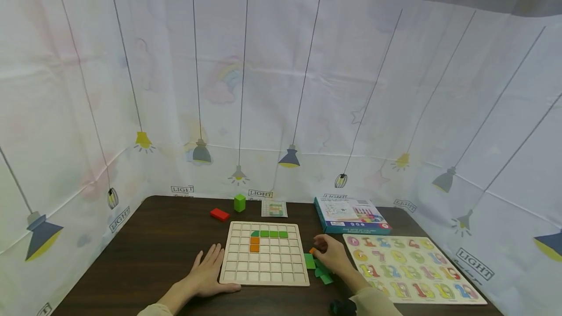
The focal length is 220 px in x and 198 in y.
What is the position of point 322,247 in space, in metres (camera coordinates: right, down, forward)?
(0.143, 0.289, 0.638)

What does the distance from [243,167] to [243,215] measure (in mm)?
188

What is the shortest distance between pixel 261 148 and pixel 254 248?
13.37 inches

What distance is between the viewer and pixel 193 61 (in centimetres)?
58.4

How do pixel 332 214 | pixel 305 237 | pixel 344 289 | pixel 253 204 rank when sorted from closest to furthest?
pixel 344 289
pixel 305 237
pixel 332 214
pixel 253 204

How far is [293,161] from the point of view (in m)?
0.736

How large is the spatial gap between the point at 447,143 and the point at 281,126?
1.790 feet

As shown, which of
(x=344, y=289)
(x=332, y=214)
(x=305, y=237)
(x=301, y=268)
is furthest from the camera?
(x=332, y=214)

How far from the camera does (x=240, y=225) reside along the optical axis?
0.715m

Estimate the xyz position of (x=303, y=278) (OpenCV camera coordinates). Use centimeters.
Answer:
(7.7, 33.9, 55.4)

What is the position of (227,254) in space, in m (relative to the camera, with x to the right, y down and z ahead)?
(-0.128, 0.297, 0.604)

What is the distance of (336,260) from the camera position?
0.542 metres

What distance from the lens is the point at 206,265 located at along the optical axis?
54.6 cm

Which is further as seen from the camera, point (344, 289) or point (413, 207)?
point (413, 207)

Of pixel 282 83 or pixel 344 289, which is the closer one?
pixel 344 289

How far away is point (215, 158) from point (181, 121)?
17.2 cm

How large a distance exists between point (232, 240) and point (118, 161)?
41.8 centimetres

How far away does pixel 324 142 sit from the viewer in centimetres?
70.8

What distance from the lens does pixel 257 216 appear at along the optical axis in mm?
768

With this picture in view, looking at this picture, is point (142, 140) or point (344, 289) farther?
point (142, 140)

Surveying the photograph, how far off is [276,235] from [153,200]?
497 millimetres

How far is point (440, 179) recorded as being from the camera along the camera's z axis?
72.4 cm

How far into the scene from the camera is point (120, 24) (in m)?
0.547
